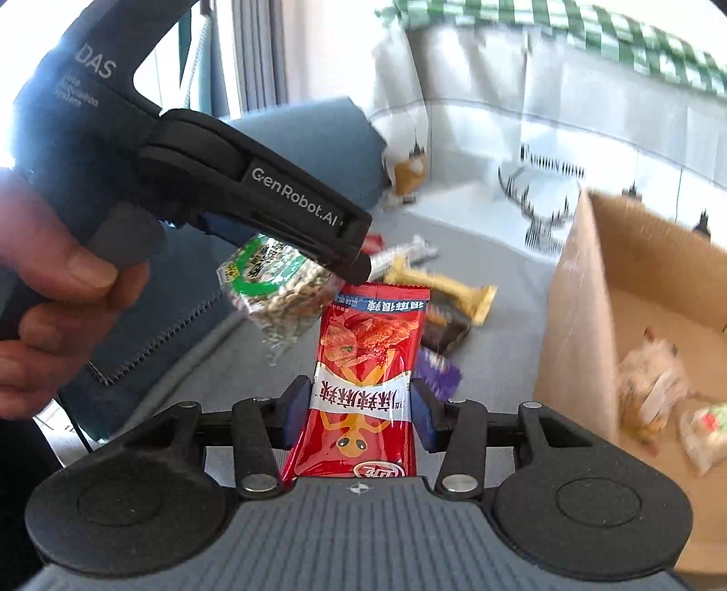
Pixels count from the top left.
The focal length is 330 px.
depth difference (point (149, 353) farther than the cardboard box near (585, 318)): 7.9 cm
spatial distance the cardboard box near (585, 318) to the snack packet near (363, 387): 13.5 cm
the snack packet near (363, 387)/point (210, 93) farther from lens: point (210, 93)
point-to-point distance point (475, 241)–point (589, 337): 30.7 cm
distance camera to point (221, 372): 28.1 cm
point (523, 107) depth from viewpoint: 45.7 cm
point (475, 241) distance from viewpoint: 43.5 cm
